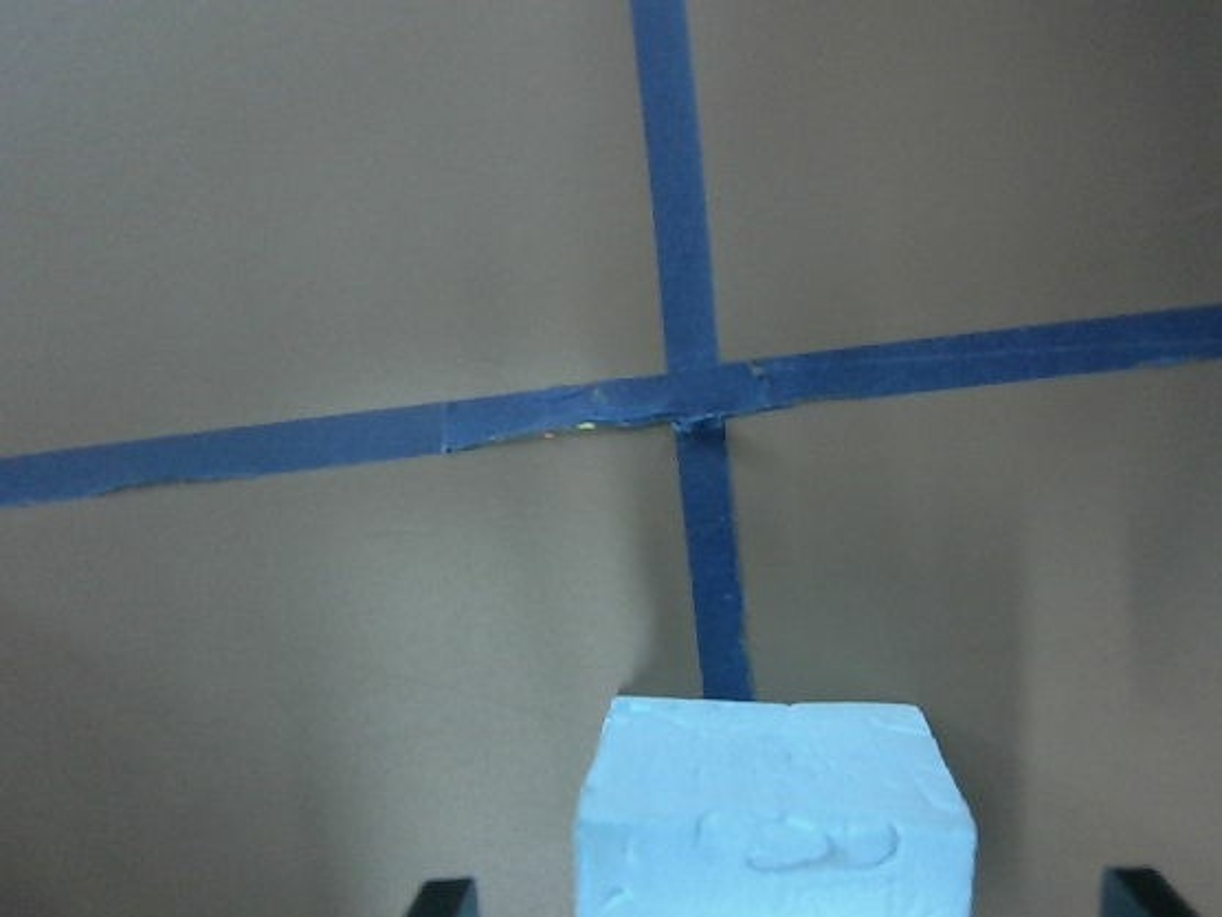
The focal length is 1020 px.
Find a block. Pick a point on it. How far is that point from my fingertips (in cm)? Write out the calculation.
Where the fingertips would meet: pixel (782, 896), depth ≈ 16.0 cm
Block: pixel (774, 852), depth ≈ 14.3 cm
Forward = object depth − fingertip depth = 14.3 − 16.0 = -1.7 cm
Right of the fingertips ≈ -0.2 cm
Down from the fingertips ≈ -1.2 cm
Straight-line distance = √(forward² + right² + down²) = √((-1.7)² + (-0.2)² + (-1.2)²) = 2.1 cm
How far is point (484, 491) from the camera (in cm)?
19.9
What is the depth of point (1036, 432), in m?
0.192
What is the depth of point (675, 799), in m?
0.151
